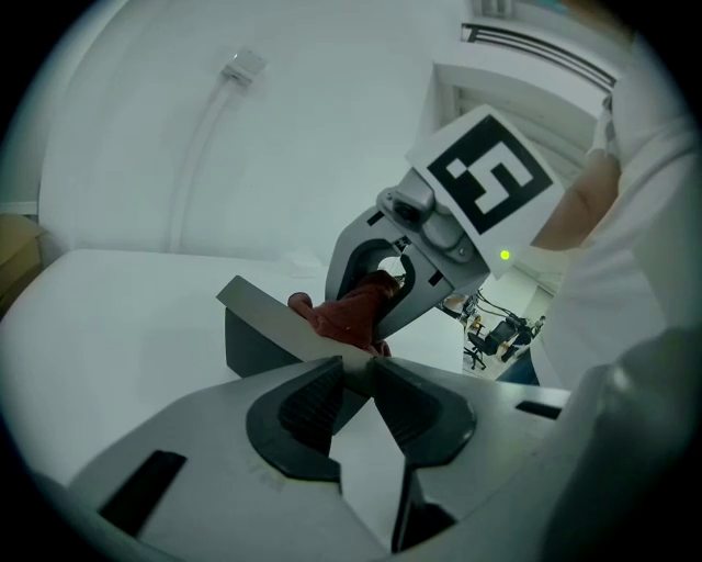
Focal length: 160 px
> Is it the case that the spot at pixel (244, 247) is closer to the camera than the spot at pixel (200, 302)?
(a) No
(b) Yes
(a) No
> Estimate depth: the spot at pixel (436, 255).
(a) 10.8 cm
(b) 2.4 cm
(c) 5.1 cm
(a) 10.8 cm
> I'd like the distance from the camera to the spot at pixel (460, 369).
(a) 32.3 cm
(b) 7.0 cm
(c) 69.7 cm
(d) 15.0 cm
(a) 32.3 cm
> Please tell me the depth of the spot at pixel (251, 167) as seen from the camera.
(a) 63.9 cm
(b) 36.4 cm
(b) 36.4 cm
> How far is the spot at pixel (273, 306) from me, looking through this camera?
(a) 19.0 cm
(b) 8.1 cm
(c) 5.2 cm
(d) 12.4 cm
(d) 12.4 cm
